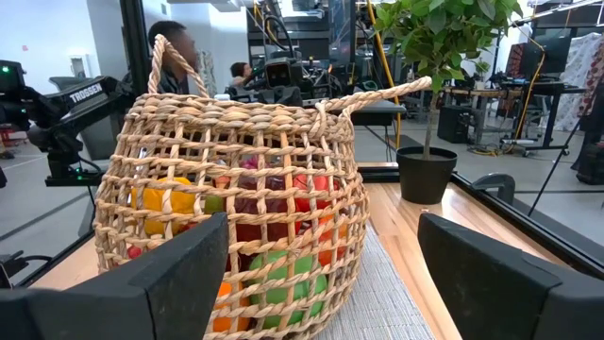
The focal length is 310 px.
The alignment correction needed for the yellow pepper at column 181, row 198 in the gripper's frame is 109 millimetres left and 52 millimetres down.
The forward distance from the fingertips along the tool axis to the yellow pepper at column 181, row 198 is 132 millimetres.
